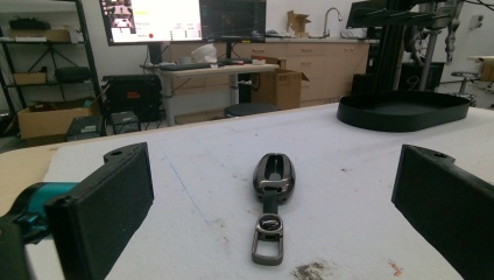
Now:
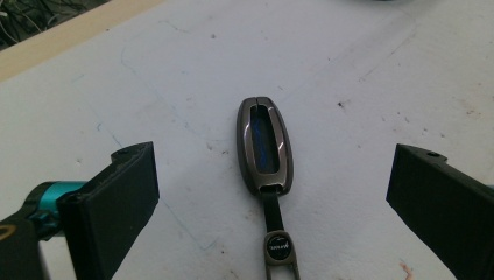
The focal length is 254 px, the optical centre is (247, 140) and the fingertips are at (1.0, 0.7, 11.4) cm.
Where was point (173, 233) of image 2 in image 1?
[187, 210]
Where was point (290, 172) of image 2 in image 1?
[292, 186]
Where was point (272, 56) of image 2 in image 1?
[294, 144]
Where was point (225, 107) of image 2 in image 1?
[253, 161]
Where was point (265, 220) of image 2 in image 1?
[262, 212]
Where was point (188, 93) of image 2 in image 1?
[229, 153]
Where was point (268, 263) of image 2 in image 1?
[258, 233]
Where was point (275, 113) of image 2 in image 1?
[287, 160]
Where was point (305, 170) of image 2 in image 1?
[306, 196]
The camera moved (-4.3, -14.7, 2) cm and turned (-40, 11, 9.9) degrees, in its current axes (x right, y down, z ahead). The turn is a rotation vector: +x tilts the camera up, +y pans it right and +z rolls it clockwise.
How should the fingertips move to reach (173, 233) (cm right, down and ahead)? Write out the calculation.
In image 1: (187, 210)
Lens distortion: small
Corrected for the turn = (187, 210) rotated by (40, -11, -9.9) degrees = (124, 39)
Disparity in y = 39 - 233 = -194 px
Pixels from centre = 39 - 140 = -101 px
Depth = (focal length · move down - pixels from centre · move ahead) / disparity = (254 · (-14.7) - (-101) · 2) / (-194) = (-3733.8 - (-202)) / (-194) = -3531.8 / (-194) = 18.2 cm
Right of the camera ≈ -5.4 cm
Down from the camera ≈ 6.8 cm
Offset = (right, down, depth) - fingertips = (-5.4, 6.8, 18.2) - (1.0, 0.7, 11.4) = (-6.4, 6.1, 6.8) cm
If I closed now, would that point be between the fingertips? no
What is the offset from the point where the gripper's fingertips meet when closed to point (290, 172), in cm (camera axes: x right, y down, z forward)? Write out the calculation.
In image 1: (292, 186)
Lens distortion: small
Corrected for the turn = (292, 186) rotated by (40, -11, -9.9) degrees = (234, -9)
Disparity in y = -9 - 172 = -181 px
Pixels from centre = -9 - 140 = -149 px
Depth = (focal length · move down - pixels from centre · move ahead) / disparity = (254 · (-14.7) - (-149) · 2) / (-181) = (-3733.8 - (-298)) / (-181) = -3435.8 / (-181) = 19.0 cm
Right of the camera = (x - centre x) · depth / focal length = (290 - 247) · 19.0 / 254 = 3.2 cm
Down from the camera = (y - centre y) · depth / focal length = (172 - 140) · 19.0 / 254 = 2.4 cm
Offset = (right, down, depth) - fingertips = (3.2, 2.4, 19.0) - (1.0, 0.7, 11.4) = (2.2, 1.7, 7.6) cm
If I closed now, would that point be between the fingertips? no
